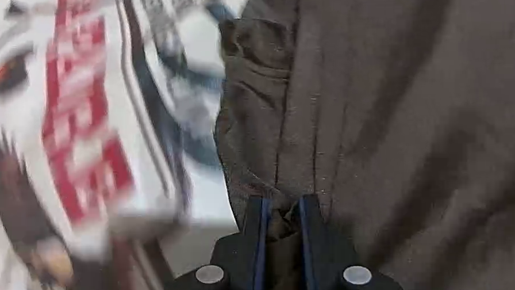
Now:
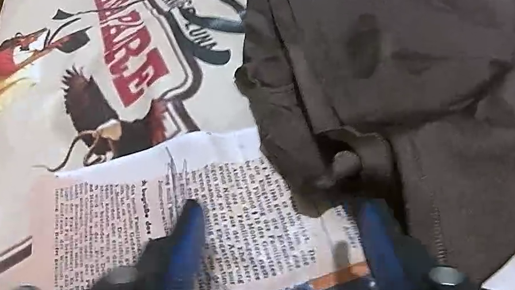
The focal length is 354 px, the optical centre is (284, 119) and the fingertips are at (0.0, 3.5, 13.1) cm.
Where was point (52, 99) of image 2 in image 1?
out of view
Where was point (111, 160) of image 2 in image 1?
out of view
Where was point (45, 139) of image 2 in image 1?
out of view
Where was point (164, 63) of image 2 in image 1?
[130, 169]
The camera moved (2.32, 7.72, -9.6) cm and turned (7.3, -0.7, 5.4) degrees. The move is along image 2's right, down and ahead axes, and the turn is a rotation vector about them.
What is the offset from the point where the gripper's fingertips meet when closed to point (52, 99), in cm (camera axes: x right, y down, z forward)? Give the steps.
Same point in image 1: out of view, so can't triangulate
Depth ≈ 21.5 cm
Right of the camera ≈ -16.7 cm
Down from the camera ≈ -1.4 cm
From the fingertips = (right, down, depth) − fingertips = (-16.7, -1.4, 21.5) − (0.0, 3.5, 13.1) = (-16.7, -4.9, 8.4) cm
Between the fingers? no
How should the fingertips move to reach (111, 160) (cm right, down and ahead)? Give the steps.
Same point in image 1: out of view, so can't triangulate
Depth ≈ 20.0 cm
Right of the camera ≈ -10.7 cm
Down from the camera ≈ 2.5 cm
From the fingertips = (right, down, depth) − fingertips = (-10.7, 2.5, 20.0) − (0.0, 3.5, 13.1) = (-10.7, -1.0, 6.9) cm
Between the fingers? no
